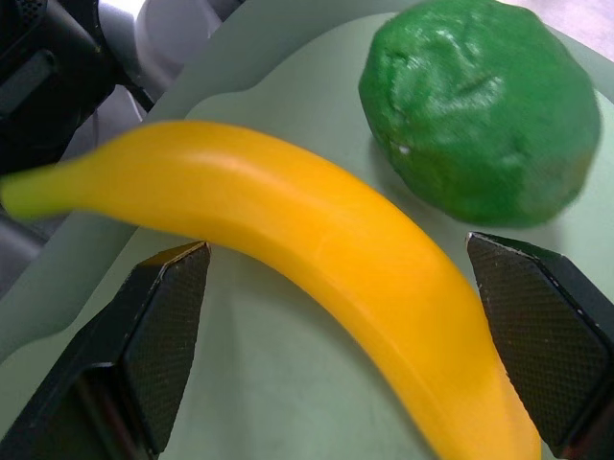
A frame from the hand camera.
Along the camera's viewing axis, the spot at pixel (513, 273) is 8.0 cm out.
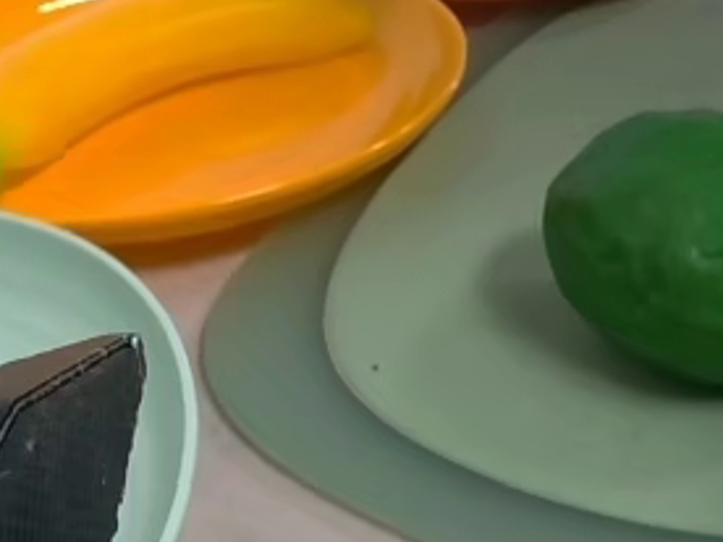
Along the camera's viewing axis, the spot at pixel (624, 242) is 19.6 cm out.
